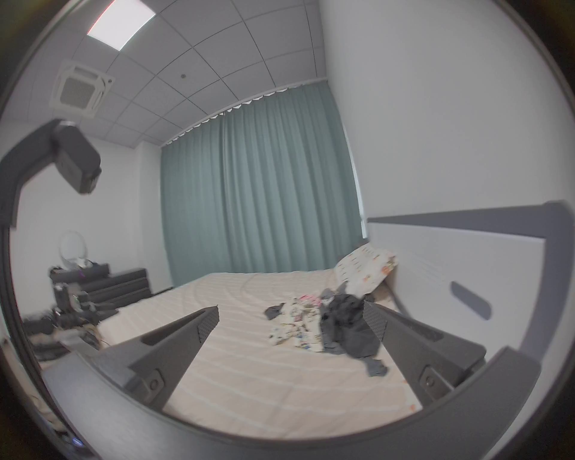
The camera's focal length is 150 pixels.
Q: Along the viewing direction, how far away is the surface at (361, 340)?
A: 1.4 ft
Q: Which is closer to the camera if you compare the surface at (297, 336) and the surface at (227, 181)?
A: The surface at (297, 336)
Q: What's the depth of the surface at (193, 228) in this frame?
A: 7.5 ft
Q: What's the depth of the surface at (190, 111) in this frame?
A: 6.1 ft
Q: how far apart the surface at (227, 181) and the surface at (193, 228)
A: 3.2 ft
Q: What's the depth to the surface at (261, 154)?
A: 6.3 ft
